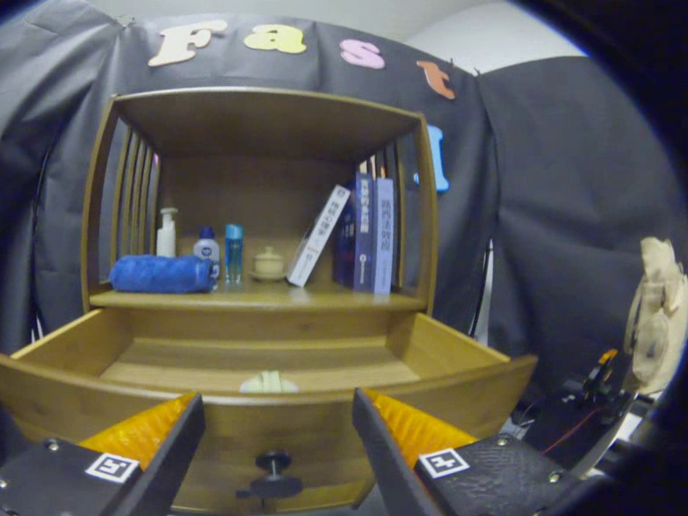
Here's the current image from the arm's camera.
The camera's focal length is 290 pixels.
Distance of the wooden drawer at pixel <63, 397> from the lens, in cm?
10.4 centimetres
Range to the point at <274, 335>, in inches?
19.1 inches
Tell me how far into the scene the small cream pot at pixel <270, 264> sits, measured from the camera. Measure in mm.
607 millimetres
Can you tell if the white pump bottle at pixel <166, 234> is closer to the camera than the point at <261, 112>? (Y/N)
N
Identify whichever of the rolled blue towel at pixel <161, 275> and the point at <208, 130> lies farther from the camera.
the point at <208, 130>
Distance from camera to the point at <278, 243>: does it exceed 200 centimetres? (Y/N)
N
